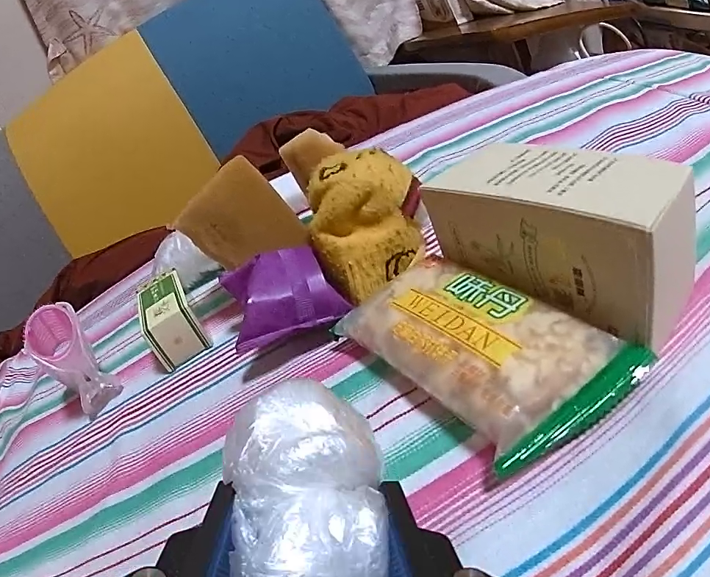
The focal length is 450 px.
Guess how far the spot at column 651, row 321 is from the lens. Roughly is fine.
It's about 11 centimeters away.

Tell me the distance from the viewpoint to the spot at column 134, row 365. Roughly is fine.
About 26 centimeters.

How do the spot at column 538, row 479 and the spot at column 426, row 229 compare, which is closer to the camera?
The spot at column 538, row 479 is the nearer one.

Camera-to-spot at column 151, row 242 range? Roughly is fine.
I'd estimate 45 centimeters.

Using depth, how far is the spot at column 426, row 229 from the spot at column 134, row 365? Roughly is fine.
The distance is about 20 centimeters.

